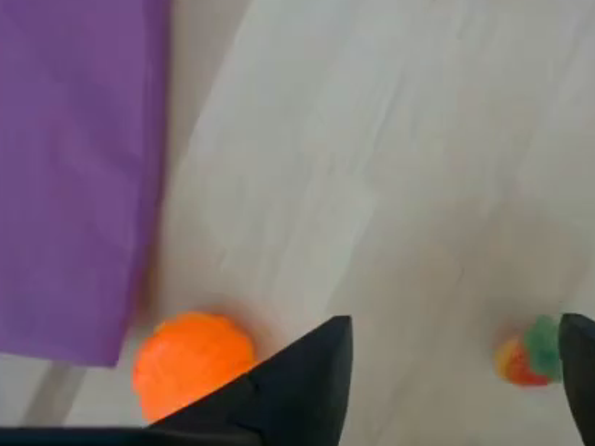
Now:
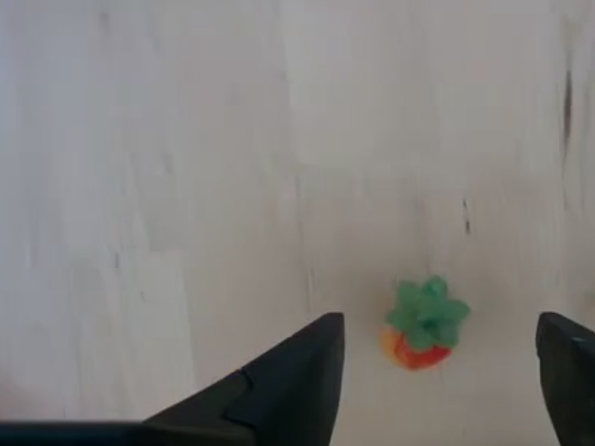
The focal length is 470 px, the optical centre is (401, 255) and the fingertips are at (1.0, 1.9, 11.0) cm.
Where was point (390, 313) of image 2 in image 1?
[522, 338]
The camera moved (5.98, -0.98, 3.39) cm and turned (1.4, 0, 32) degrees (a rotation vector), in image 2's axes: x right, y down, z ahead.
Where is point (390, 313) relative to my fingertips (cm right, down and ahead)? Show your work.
Same point in image 1: (522, 338)
Lens distortion: small
With the camera's turn undone = (522, 338) rotated by (-1.4, 0, -32) degrees = (551, 272)
Parallax in x = 551 - 390 = 161 px
Pixels from centre = 551 - 401 = 150 px
Depth = (focal length · move right - pixels from centre · move ahead) / parallax = (470 · 5.98 - 150 · 3.39) / 161 = (2810.6 - 508.5) / 161 = 2302.1 / 161 = 14.3 cm
Right of the camera = (x - centre x) · depth / focal length = (390 - 401) · 14.3 / 470 = -0.3 cm
Down from the camera = (y - centre y) · depth / focal length = (313 - 255) · 14.3 / 470 = 1.8 cm
From the fingertips = (right, down, depth) - fingertips = (-0.3, 1.8, 14.3) - (1.0, 1.9, 11.0) = (-1.3, -0.1, 3.3) cm
Between the fingers? no
